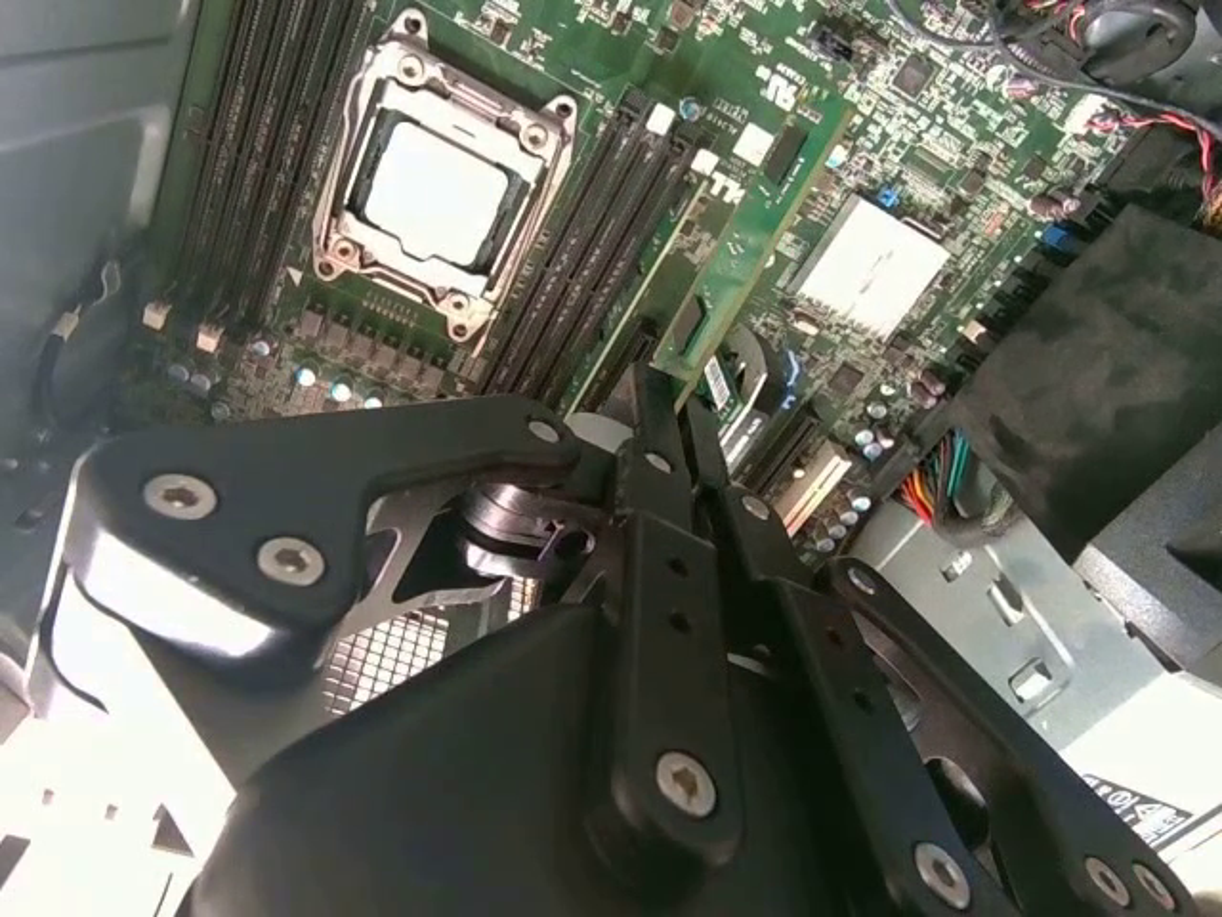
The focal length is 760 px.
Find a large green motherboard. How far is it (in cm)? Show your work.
Pixel: (919, 148)
Edges: (173, 146), (984, 306)
Apparent span = √((984 - 173)² + (306 - 146)²) = 827 px
Physical span ≈ 31.6 cm
Distance = focal length × physical span / apparent span = 760 × 31.6 / 827 = 29.0 cm
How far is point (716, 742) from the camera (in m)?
0.071
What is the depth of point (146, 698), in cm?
7.1
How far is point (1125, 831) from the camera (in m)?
0.090
